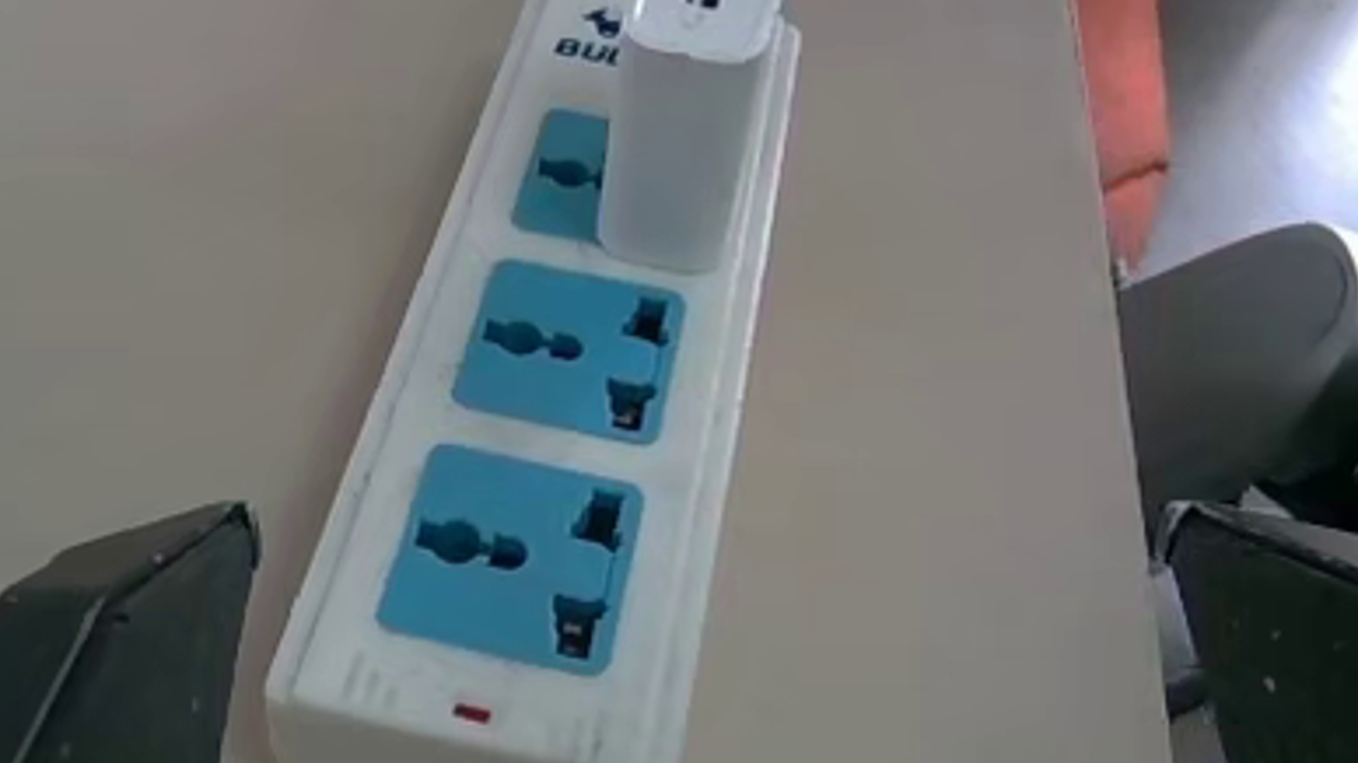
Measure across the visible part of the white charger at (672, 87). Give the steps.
Actual size: about 2.3 cm
Endpoints: (616, 76), (761, 105)
Apparent size = sqrt((761 - 616)^2 + (105 - 76)^2) = 148 px
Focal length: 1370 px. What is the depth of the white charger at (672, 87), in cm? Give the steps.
Depth = focal length * actual size / apparent size = 1370 * 2.3 / 148 = 21.3 cm
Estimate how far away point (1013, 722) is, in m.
0.230
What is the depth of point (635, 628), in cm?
19.5
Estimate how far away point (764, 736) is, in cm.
22.5
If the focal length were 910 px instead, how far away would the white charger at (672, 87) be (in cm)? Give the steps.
Depth = focal length * actual size / apparent size = 910 * 2.3 / 148 = 14.1 cm
